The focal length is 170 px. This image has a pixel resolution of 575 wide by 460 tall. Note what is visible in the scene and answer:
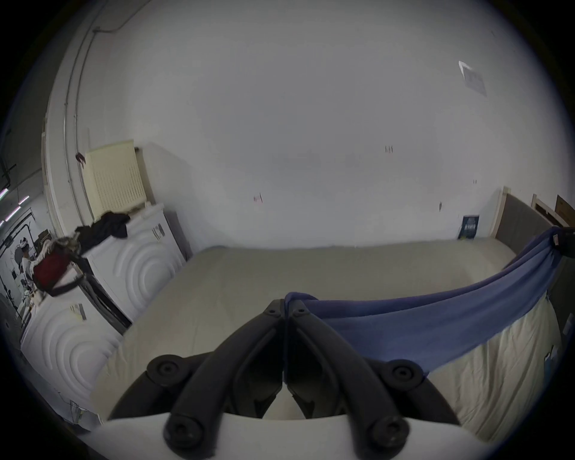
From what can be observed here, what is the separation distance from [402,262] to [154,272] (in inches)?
49.74

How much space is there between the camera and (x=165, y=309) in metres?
0.547

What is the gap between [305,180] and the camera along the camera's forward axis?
0.760m

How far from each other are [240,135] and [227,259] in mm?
626

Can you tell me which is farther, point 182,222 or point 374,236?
point 182,222

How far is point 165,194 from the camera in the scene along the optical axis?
952 millimetres

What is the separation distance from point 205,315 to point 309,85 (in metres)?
1.014

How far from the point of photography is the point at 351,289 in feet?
1.844

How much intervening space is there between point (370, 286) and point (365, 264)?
133 mm

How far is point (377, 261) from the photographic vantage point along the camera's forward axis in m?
0.670

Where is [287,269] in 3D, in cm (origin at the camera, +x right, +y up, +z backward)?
(-0.3, -16.9, -72.2)

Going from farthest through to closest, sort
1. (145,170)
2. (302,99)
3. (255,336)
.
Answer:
1. (145,170)
2. (302,99)
3. (255,336)

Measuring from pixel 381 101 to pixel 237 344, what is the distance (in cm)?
87.3

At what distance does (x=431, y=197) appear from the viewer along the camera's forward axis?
0.655 metres

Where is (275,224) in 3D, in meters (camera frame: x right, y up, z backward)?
(-0.064, 0.035, -0.897)

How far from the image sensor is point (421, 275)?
0.530m

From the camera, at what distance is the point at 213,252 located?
92.6cm

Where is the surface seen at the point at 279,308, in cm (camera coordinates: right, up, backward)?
(-0.5, -4.8, -9.7)

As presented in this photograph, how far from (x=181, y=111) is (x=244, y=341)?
43.55 inches

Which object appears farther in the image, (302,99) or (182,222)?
(182,222)

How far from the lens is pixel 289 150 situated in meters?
0.710

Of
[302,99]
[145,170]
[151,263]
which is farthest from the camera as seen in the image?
[145,170]

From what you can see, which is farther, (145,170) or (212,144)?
(145,170)
